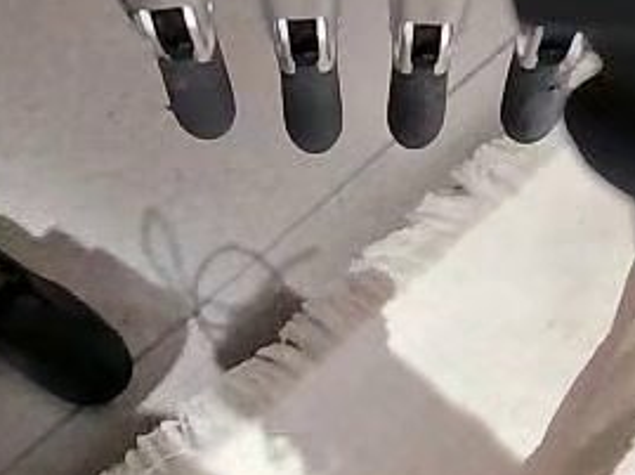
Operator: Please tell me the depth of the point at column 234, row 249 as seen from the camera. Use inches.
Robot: Looks like 24.7 inches.
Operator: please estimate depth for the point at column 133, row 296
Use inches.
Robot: Roughly 24.1 inches from the viewpoint.
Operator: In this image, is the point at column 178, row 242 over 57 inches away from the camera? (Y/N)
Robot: N
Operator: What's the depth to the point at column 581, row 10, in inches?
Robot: The camera is 2.5 inches from the point at column 581, row 10.
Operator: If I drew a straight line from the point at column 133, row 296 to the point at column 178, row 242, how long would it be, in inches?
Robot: Approximately 2.3 inches.
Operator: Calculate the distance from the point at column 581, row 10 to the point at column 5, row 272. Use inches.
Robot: Around 24.0 inches, point to point.
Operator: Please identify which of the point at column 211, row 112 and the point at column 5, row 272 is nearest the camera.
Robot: The point at column 211, row 112 is the nearer one.
